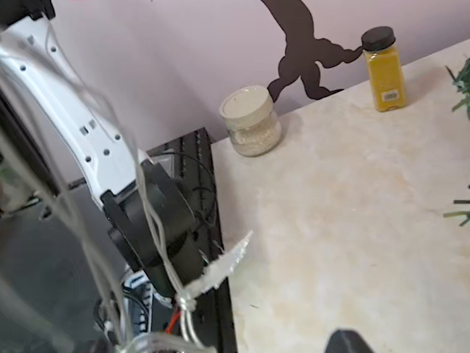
Sweeping the spice bottle at 383,62 farther from the white jar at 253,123: fingers go on which side of the spice bottle at 383,62, right or left, in the camera view?
Left.

If the spice bottle at 383,62 were moved to the other side of the white jar, which way would it travel in the picture, right or left?
Left.

